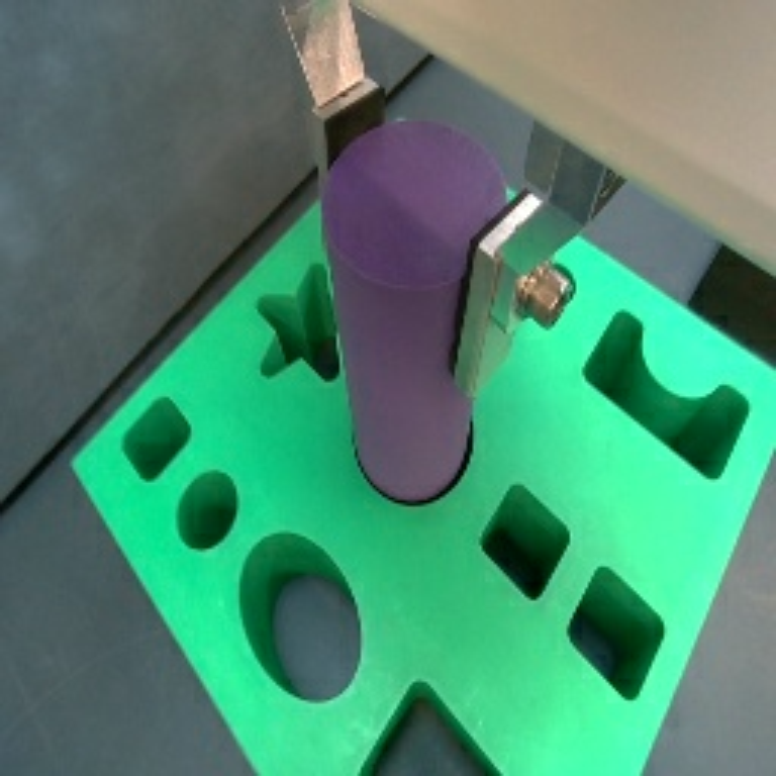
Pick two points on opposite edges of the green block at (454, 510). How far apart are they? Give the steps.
Physical size ≈ 27.2 cm
Edges: (76, 467), (732, 543)
Size in the image = √((732 − 76)² + (543 − 467)²) = 660 px
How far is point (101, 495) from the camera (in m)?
0.205
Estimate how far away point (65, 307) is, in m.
0.266
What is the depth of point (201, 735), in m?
0.209
